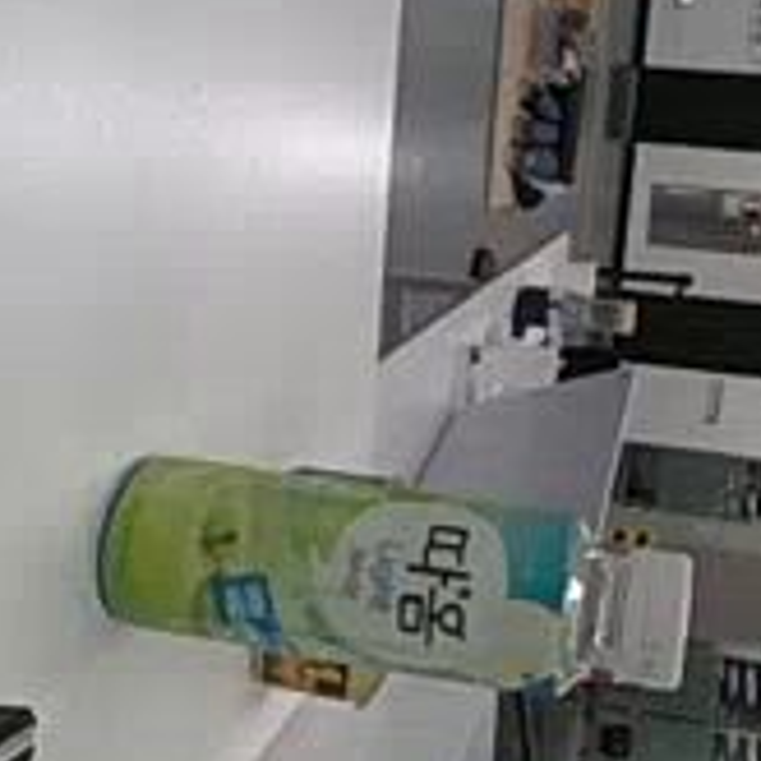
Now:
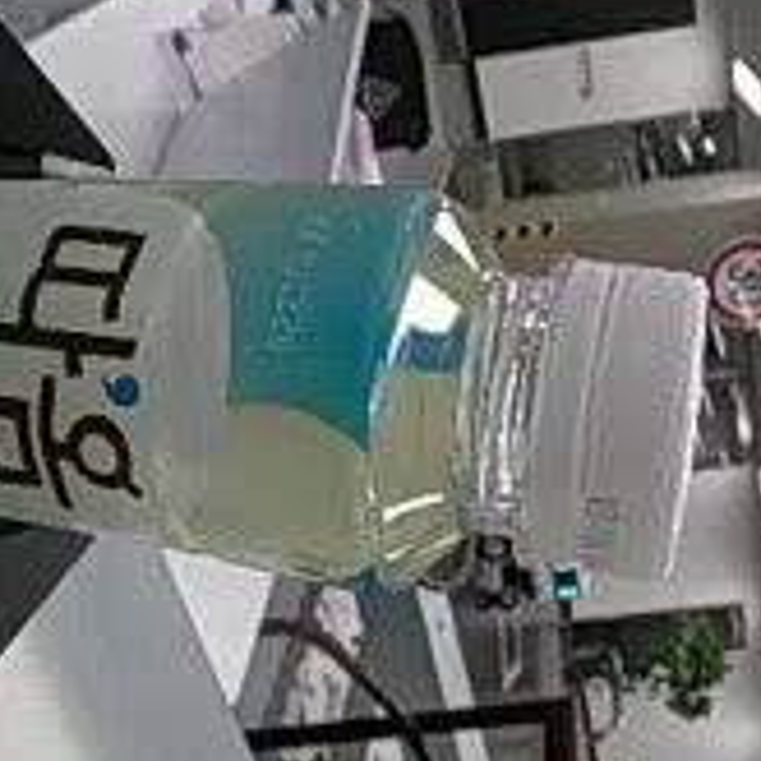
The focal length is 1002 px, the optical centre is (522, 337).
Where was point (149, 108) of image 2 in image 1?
[440, 400]
